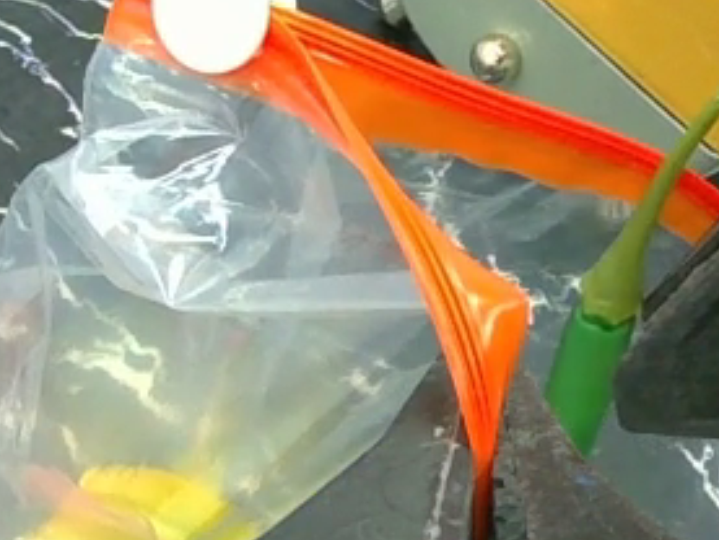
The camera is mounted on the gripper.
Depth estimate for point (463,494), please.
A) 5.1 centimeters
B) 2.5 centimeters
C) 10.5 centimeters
C)
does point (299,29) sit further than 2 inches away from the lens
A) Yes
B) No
A)
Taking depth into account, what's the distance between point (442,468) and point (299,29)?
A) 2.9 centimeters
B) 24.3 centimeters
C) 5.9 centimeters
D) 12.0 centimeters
C)
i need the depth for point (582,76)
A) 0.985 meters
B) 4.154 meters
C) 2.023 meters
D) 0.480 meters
D)
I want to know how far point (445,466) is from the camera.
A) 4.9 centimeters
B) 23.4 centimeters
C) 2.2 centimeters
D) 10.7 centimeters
D)
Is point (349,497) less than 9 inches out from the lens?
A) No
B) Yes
B)
